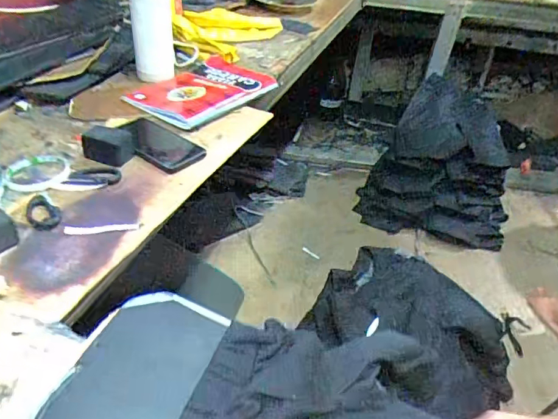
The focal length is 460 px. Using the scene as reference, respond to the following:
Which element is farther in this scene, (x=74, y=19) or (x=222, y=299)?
(x=222, y=299)

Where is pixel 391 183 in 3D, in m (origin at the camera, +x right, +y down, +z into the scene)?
(0.426, -0.100, 1.735)

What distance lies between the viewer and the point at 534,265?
1721 millimetres

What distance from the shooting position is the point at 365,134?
2264 millimetres

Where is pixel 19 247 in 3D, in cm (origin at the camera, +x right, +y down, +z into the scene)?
(-30.4, 4.5, 53.6)

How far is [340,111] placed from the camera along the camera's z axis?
2334 mm

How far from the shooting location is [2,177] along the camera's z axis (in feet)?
2.04

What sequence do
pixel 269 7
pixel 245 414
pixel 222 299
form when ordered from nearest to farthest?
pixel 245 414 → pixel 269 7 → pixel 222 299

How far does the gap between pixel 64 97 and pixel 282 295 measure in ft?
3.15

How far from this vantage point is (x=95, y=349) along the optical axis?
42.6 cm

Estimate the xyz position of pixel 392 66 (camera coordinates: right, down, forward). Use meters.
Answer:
(0.541, -0.687, 2.195)

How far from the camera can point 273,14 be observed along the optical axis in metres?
1.21

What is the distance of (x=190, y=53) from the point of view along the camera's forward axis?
3.356 ft

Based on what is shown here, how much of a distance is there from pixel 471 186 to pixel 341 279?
91.3 cm

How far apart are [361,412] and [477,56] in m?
2.22

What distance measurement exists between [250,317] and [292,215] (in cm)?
49.5

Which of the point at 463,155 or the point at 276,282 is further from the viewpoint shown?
the point at 463,155

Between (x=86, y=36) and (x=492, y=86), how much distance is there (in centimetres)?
203.2

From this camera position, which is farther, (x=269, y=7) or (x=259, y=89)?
(x=269, y=7)

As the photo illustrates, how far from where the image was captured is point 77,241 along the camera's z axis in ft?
1.82

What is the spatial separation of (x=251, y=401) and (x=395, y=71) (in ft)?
7.04

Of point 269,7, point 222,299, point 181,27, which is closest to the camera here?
point 181,27

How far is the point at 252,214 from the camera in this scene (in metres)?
1.77
